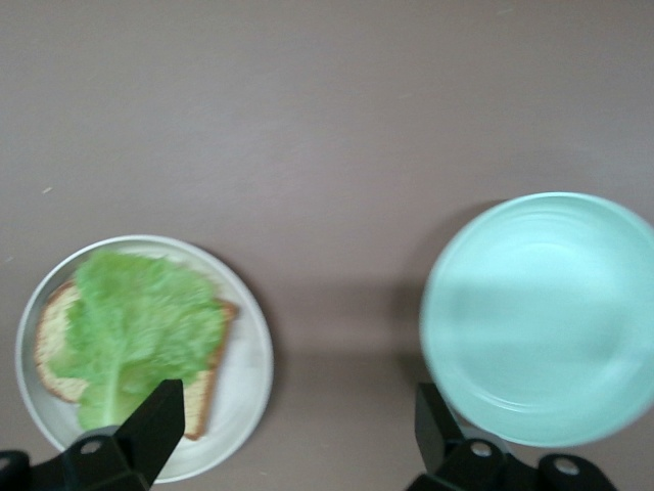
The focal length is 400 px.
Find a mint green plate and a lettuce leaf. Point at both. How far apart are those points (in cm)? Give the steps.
Mint green plate: pixel (536, 316), depth ≈ 32.1 cm
Lettuce leaf: pixel (144, 326), depth ≈ 30.1 cm
Gap across the image ≈ 31.1 cm
Depth gap = 32.1 − 30.1 = 2.0 cm
Straight-line distance = √(gap across the image² + depth gap²) = √(31.1² + 2.0²) = 31.2 cm
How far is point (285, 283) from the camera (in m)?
0.33
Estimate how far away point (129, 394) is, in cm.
30.4
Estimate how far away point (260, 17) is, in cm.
31.2
